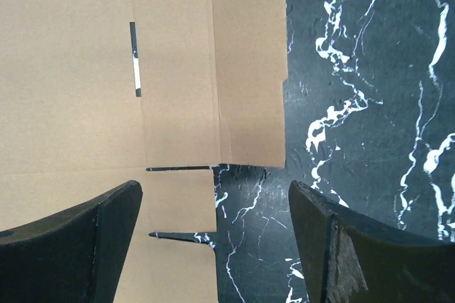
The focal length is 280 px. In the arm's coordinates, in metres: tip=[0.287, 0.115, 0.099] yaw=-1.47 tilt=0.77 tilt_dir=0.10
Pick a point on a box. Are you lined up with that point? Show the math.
Box: at (64, 137)
Spot straight below the gripper: (216, 164)
Offset right in the image ~ -0.129 m
Offset up in the image ~ 0.024 m
Image right, in the arm's axes = (cos(yaw), sin(yaw)) = (cos(-1.47), sin(-1.47)) = (0.101, -0.995)
Image up, in the arm's axes = (-sin(yaw), cos(yaw)) = (0.995, 0.101)
Move = offset right * image right + offset up * image up = -0.129 * (0.101, -0.995) + 0.024 * (0.995, 0.101) = (0.011, 0.131) m
Goal = tip + move = (0.287, 0.115) + (0.011, 0.131) = (0.298, 0.246) m
Length of the move = sqrt(0.011**2 + 0.131**2) = 0.131 m
Lined up (within 0.02 m)? 0.131 >= 0.02, so no
